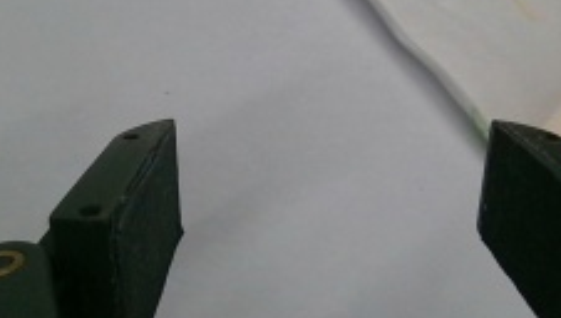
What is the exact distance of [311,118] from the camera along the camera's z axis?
172 millimetres

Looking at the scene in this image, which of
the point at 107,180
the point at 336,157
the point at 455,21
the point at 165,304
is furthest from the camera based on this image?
the point at 455,21

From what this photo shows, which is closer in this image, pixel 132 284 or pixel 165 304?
pixel 132 284

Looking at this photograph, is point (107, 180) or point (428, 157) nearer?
point (107, 180)

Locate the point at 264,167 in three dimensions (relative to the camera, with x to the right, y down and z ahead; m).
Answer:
(-0.005, 0.003, 0.162)

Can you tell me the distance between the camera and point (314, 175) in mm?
166

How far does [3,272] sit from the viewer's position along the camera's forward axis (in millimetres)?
67

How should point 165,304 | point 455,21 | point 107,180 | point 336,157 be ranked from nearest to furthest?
point 107,180 < point 165,304 < point 336,157 < point 455,21

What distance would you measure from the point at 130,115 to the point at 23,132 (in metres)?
0.029

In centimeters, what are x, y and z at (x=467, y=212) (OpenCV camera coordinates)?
(6.1, 1.7, 17.7)

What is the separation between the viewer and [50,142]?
148 millimetres

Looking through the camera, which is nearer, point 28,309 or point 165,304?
point 28,309

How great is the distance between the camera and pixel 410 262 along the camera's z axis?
0.166 meters

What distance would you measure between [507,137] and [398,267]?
79 millimetres

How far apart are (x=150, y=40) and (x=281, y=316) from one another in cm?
9.1

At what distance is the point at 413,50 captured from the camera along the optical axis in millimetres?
192

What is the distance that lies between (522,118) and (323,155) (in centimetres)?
8.1

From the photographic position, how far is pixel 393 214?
0.554ft

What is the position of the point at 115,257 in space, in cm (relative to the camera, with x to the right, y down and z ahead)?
(-2.2, 1.3, 7.2)

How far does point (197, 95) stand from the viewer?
0.164 meters

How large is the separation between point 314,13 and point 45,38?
87mm

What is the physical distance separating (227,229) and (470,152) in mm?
89

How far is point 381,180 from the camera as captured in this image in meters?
0.172
